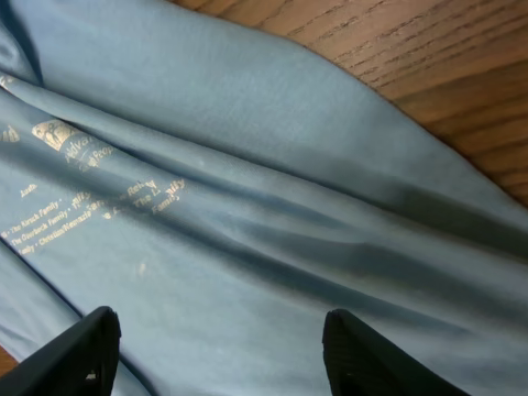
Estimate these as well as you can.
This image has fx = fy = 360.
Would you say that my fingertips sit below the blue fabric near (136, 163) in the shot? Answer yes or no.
yes
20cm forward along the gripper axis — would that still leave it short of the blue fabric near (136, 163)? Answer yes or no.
no
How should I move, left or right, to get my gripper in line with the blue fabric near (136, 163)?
left
